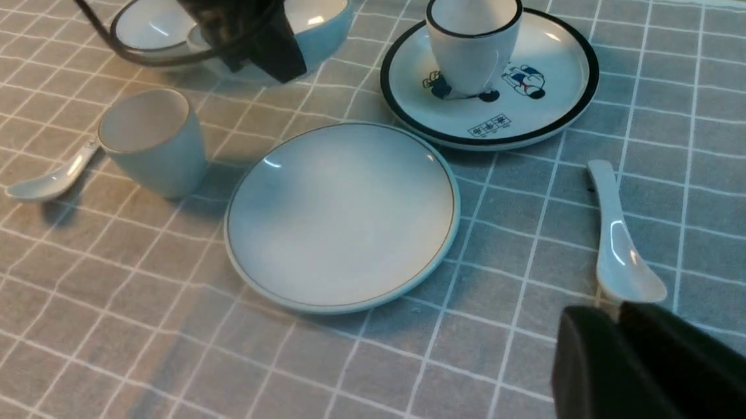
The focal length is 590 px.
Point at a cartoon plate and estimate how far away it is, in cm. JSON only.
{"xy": [506, 118], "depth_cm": 51.6}
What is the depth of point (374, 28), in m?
0.625
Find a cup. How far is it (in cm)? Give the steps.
Pixel: (148, 128)
Opposite edges: (134, 95), (174, 197)
Size in pixels = sqrt((174 - 134)^2 + (197 - 95)^2) = 110 px
True size ≈ 8.9 cm
Distance = focal length * true size / size in pixels = 590 * 8.9 / 110 = 47.7 cm
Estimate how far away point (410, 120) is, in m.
0.511
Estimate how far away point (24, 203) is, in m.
0.522
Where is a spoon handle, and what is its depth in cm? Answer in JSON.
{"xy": [599, 167], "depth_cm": 47.1}
